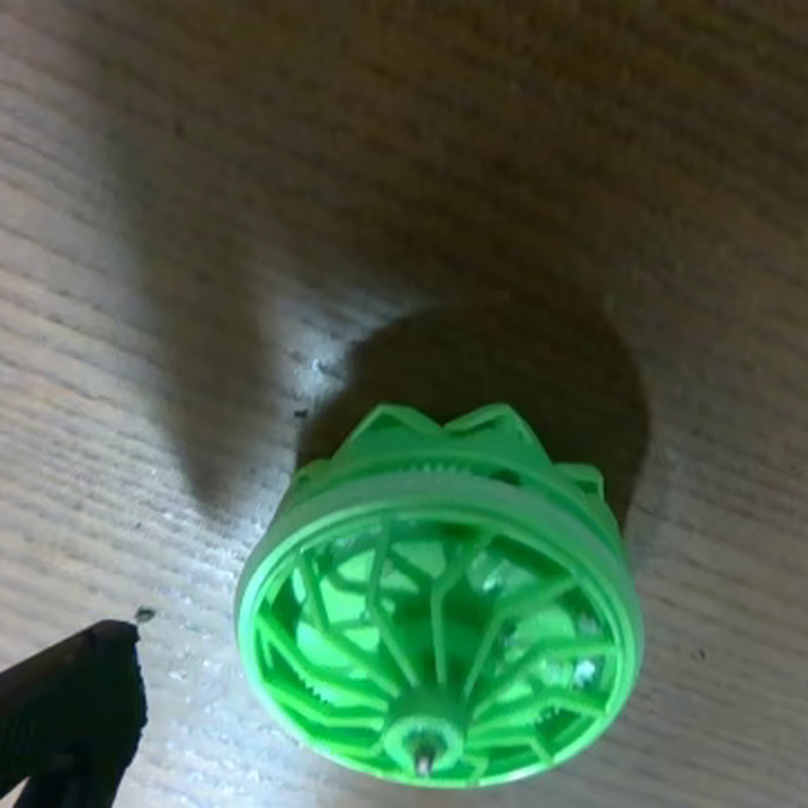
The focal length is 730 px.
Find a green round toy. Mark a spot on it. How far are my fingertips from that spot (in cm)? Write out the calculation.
Where the fingertips would meet: pixel (472, 664), depth ≈ 9.5 cm
Green round toy: pixel (441, 625), depth ≈ 8.2 cm
Forward = object depth − fingertip depth = 8.2 − 9.5 = -1.3 cm
Right of the fingertips ≈ -0.3 cm
Down from the fingertips ≈ -0.9 cm
Straight-line distance = √(forward² + right² + down²) = √((-1.3)² + (-0.3)² + (-0.9)²) = 1.6 cm
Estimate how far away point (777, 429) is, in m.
0.101
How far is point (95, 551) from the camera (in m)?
0.116
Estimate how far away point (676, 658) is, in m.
0.122
